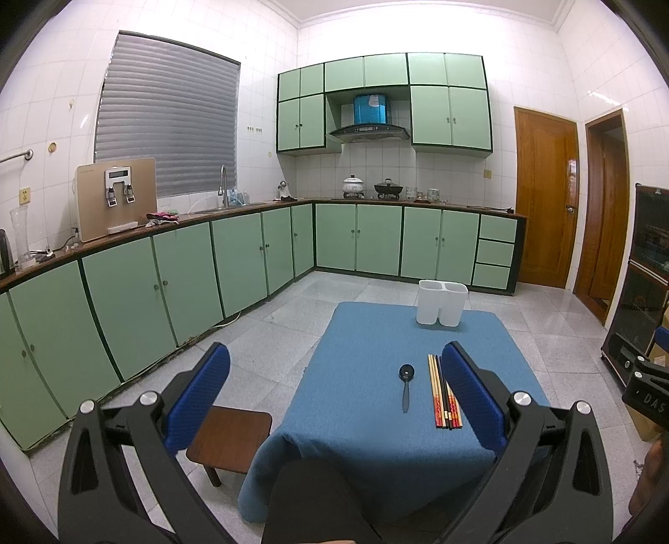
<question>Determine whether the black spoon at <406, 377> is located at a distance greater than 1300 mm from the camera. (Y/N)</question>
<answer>N</answer>
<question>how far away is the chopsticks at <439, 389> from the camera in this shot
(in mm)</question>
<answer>490 mm</answer>
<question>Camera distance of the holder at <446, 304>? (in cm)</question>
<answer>73.2 cm</answer>
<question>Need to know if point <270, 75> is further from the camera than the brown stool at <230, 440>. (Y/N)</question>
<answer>Y</answer>
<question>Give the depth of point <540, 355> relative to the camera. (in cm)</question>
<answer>123.2 cm</answer>
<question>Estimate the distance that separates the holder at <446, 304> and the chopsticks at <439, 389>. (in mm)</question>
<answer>310 mm</answer>
